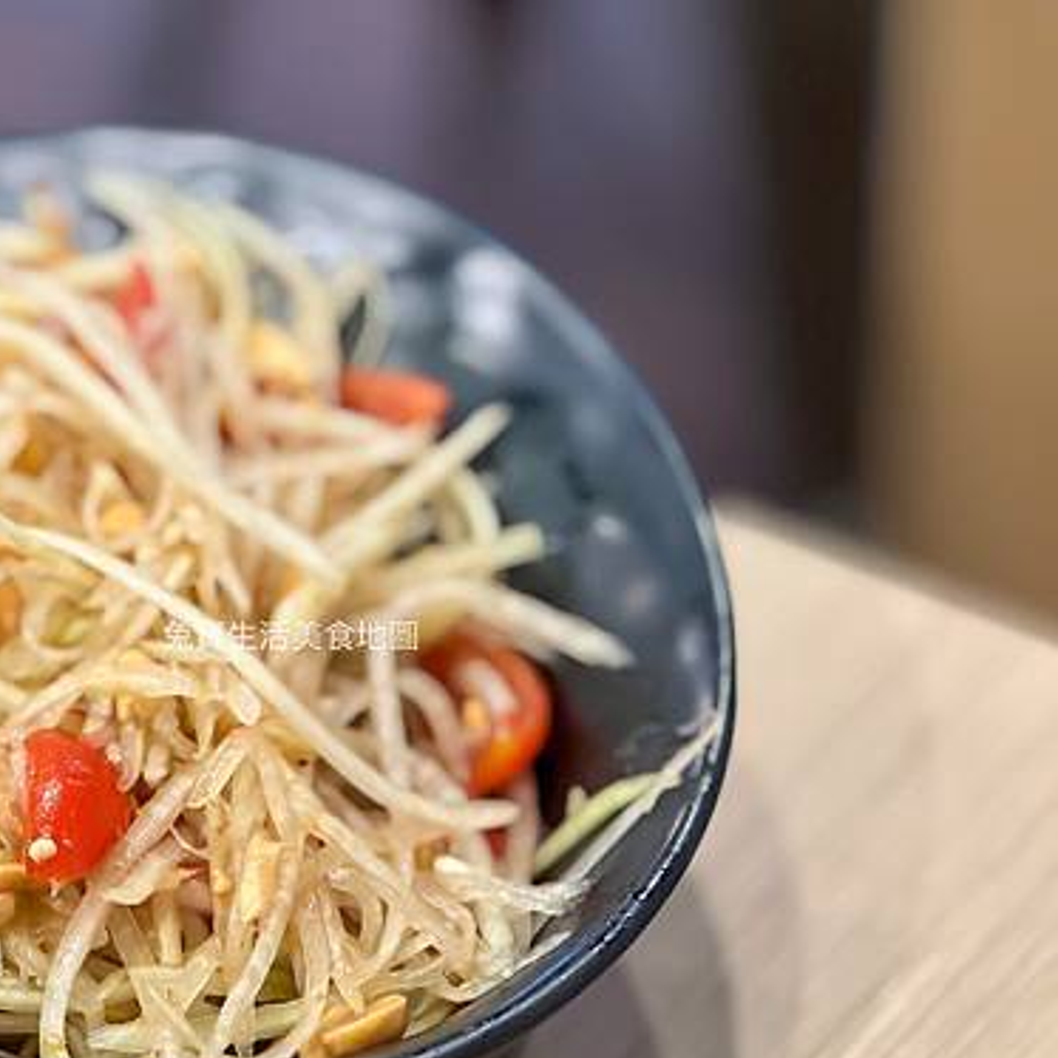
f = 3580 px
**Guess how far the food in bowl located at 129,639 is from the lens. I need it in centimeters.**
49.1 centimeters

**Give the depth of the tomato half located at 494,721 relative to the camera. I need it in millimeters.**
519 millimeters

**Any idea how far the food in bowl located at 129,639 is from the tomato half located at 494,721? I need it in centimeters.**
6.1 centimeters

